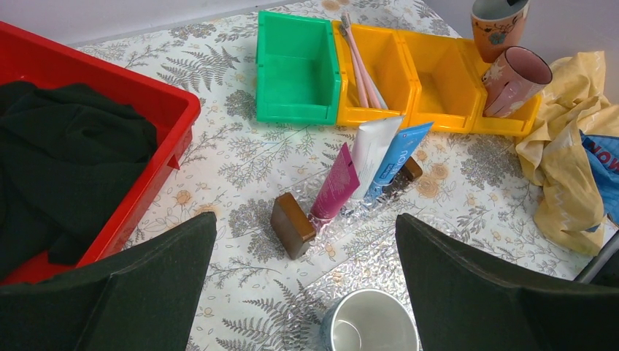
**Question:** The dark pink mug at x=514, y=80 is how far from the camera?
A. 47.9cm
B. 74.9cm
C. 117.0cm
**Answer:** A

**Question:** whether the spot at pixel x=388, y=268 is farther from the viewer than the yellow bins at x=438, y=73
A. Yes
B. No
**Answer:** B

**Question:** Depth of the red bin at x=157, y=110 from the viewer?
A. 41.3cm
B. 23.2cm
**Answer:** A

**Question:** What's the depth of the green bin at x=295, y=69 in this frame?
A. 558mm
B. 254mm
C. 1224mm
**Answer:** A

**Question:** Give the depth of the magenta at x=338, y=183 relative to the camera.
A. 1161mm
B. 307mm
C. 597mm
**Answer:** B

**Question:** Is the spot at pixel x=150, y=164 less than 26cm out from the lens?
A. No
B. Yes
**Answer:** A

